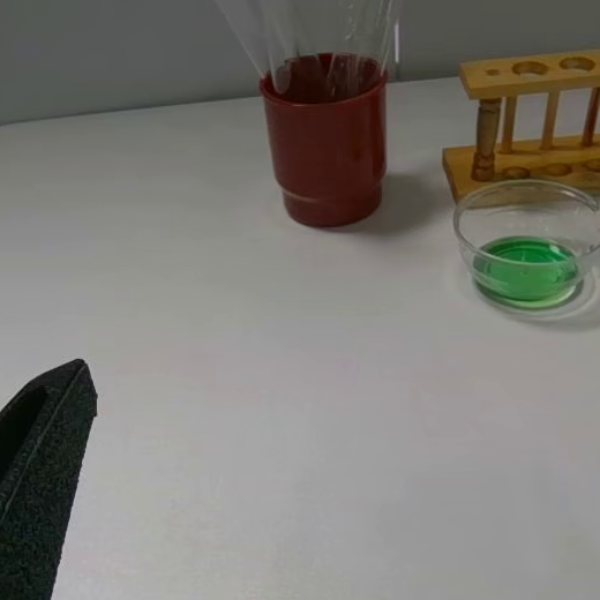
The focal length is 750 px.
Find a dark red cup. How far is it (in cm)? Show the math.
Pixel: (328, 129)
Endpoints: (318, 54), (346, 222)
Apparent size = √((346 - 318)² + (222 - 54)²) = 170 px
Real size ≈ 10.7 cm
Distance = focal length × real size / apparent size = 750 × 10.7 / 170 = 47.2 cm
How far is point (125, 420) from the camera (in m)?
0.393
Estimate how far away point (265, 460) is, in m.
0.367
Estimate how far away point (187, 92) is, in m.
0.670
